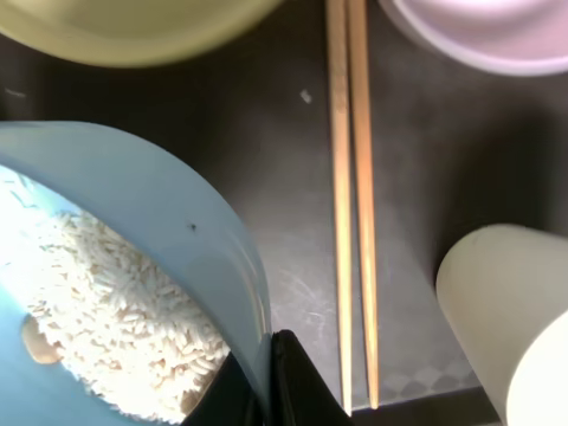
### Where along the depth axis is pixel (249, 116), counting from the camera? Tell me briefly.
From the viewpoint of this photo, pixel (249, 116) is 17.9 centimeters away.

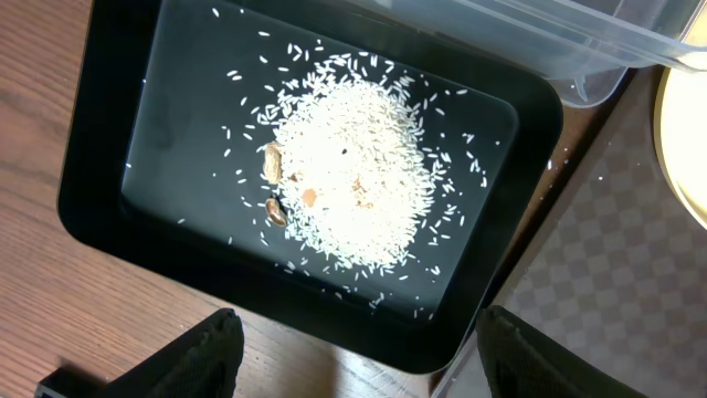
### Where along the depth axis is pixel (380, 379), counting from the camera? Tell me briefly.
From the viewpoint of this photo, pixel (380, 379) is 27.5 centimeters away.

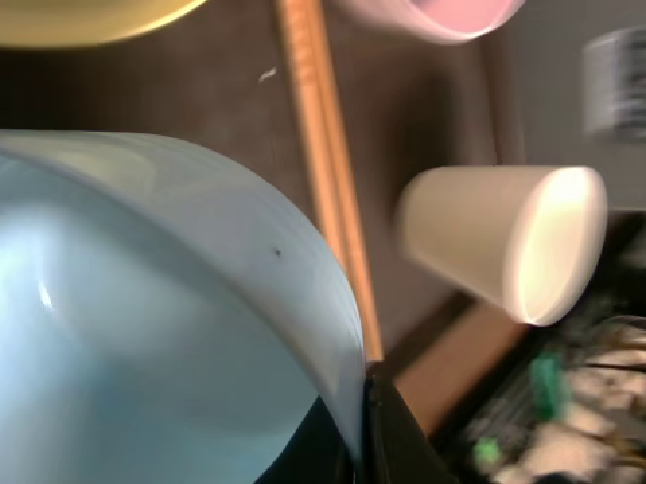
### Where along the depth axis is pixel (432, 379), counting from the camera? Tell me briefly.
From the viewpoint of this photo, pixel (432, 379) is 30.7 centimeters away.

